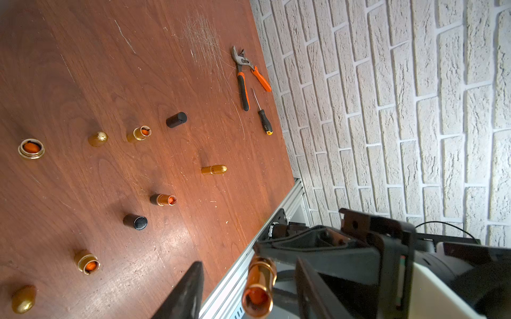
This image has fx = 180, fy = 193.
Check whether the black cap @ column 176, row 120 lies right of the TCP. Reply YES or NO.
NO.
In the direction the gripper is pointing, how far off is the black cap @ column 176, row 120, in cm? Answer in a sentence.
Depth-wise, along the approach, the black cap @ column 176, row 120 lies in front of the fingers by 28.5 cm.
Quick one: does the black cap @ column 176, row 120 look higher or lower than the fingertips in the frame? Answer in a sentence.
In the frame, the black cap @ column 176, row 120 appears higher than the fingertips.
